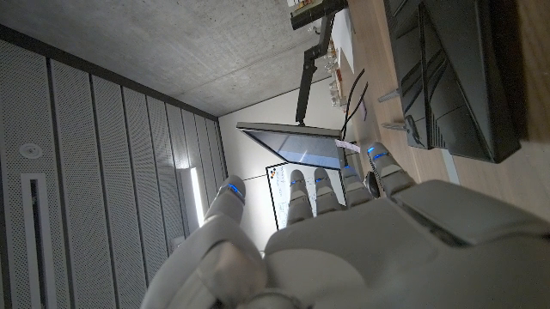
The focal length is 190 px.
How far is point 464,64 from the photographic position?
0.430 feet

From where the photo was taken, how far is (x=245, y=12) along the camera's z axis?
1.22m

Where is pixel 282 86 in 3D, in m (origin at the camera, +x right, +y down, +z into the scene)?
(0.076, -0.855, 2.275)

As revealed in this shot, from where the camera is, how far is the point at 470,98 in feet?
0.44

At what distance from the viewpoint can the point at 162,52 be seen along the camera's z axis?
139.4 centimetres

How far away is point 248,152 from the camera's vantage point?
2.60 meters

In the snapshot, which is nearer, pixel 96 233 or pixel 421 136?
pixel 421 136

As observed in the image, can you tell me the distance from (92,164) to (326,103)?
2.24 m

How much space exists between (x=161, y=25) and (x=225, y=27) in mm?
393

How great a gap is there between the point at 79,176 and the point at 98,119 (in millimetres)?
393

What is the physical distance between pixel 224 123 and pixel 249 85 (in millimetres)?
818

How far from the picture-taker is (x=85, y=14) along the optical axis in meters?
1.03

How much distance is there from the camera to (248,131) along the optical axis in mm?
717

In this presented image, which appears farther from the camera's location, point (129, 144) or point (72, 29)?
point (129, 144)

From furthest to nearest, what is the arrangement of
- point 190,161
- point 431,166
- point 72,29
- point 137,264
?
point 190,161, point 137,264, point 72,29, point 431,166

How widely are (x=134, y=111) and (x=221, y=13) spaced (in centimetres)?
103.6

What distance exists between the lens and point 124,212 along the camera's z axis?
1.35 metres

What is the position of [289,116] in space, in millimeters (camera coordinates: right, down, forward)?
(171, -568, 2461)

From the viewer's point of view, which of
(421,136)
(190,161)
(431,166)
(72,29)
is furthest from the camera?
(190,161)

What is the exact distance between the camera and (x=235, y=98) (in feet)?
7.61

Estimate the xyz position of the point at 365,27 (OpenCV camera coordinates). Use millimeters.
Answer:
(210, -293, 445)

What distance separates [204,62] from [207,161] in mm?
1095
